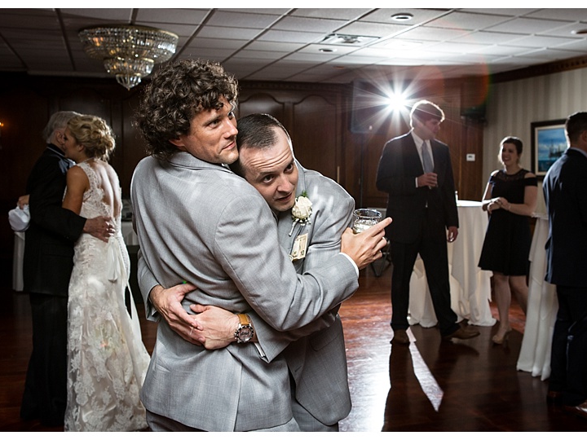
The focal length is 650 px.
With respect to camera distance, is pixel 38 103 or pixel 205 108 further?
pixel 38 103

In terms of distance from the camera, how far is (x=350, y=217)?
167 cm

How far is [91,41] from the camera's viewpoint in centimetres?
594

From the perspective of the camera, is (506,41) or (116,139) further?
(116,139)

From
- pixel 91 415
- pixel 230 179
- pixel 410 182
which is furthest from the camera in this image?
pixel 410 182

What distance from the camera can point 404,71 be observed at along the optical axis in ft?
28.6

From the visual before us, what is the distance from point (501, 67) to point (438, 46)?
210 centimetres

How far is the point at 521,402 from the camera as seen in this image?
355cm

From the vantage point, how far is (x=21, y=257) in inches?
274

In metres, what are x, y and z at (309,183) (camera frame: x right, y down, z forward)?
(0.04, -0.09, 1.64)

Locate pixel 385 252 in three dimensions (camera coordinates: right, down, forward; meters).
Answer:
(1.07, 0.38, 7.58)

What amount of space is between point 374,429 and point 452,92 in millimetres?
7224

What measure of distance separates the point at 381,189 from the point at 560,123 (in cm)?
434

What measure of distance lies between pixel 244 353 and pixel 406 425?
6.34 feet

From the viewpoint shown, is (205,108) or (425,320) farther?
(425,320)

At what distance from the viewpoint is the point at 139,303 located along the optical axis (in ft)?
20.9

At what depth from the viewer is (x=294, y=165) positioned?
160 cm

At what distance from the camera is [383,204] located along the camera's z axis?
10.0 metres

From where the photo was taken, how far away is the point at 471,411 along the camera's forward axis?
3.43m

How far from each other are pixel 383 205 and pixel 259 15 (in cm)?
529

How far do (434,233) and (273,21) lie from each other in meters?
2.27

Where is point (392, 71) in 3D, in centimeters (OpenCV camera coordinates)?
(133, -200, 873)

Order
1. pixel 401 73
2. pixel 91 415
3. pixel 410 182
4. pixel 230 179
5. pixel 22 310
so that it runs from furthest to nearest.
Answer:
pixel 401 73 > pixel 22 310 > pixel 410 182 > pixel 91 415 > pixel 230 179
